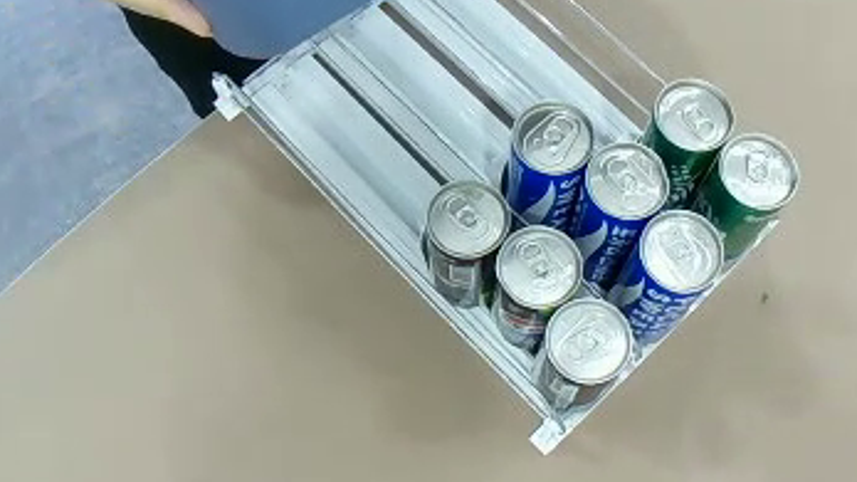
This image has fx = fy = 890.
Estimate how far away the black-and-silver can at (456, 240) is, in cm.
53.2
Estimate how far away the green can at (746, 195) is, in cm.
56.0
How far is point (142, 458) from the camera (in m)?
0.61
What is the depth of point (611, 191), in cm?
52.7
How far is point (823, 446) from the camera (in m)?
0.63
